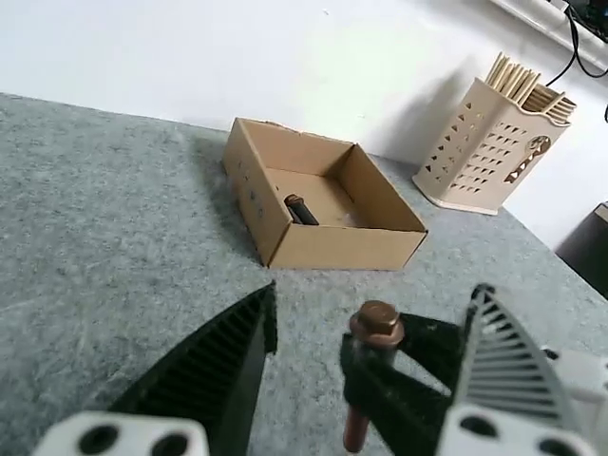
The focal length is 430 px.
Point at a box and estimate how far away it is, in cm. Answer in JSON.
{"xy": [286, 229], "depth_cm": 31.6}
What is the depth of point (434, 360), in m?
0.165
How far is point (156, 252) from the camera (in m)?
0.304
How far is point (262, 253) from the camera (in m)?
0.343
